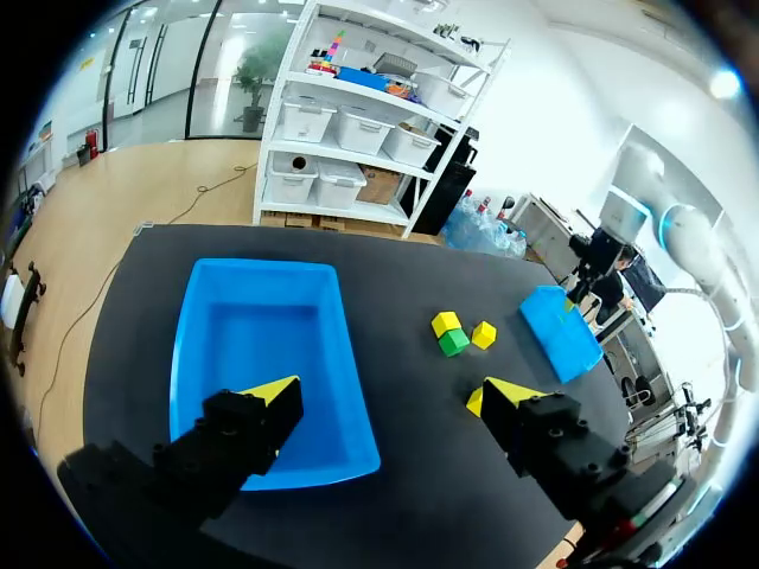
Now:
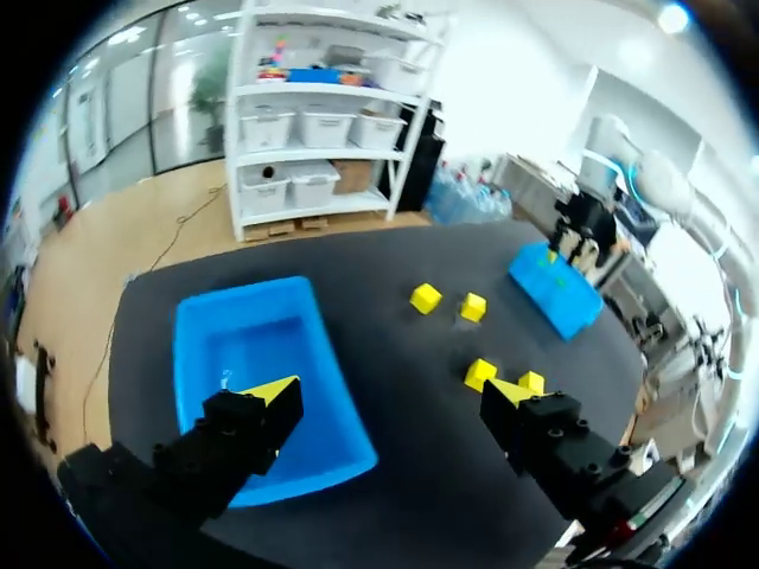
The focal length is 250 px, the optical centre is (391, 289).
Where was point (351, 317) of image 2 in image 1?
[367, 319]
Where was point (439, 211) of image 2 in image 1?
[454, 239]
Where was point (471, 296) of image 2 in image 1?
[484, 324]
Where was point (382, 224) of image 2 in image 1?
[399, 239]
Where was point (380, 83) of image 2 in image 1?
[424, 100]
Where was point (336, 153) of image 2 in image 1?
[367, 159]
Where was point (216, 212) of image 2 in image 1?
[237, 191]
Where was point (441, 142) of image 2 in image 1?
[471, 172]
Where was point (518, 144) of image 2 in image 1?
[542, 186]
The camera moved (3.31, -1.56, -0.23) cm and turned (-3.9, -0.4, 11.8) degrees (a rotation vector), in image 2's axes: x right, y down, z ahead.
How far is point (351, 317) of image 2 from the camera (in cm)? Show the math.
Same point in image 1: (367, 319)
Lens distortion: small
Corrected for the turn = (367, 319) rotated by (3.9, 0.4, -11.8) degrees = (374, 306)
Parallax in x = 374 - 351 = 23 px
Pixels from centre = 374 - 391 = -17 px
Depth = (focal length * move right - pixels from centre * move ahead) / parallax = (250 * 3.31 - (-17) * (-0.23)) / 23 = (827.5 - 3.91) / 23 = 823.59 / 23 = 35.8 cm
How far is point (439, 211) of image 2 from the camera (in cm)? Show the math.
Same point in image 1: (454, 239)
Lens distortion: small
Corrected for the turn = (454, 239) rotated by (3.9, 0.4, -11.8) degrees = (443, 209)
Parallax in x = 443 - 439 = 4 px, too small to triangulate
Estimated depth ≈ 196.2 cm
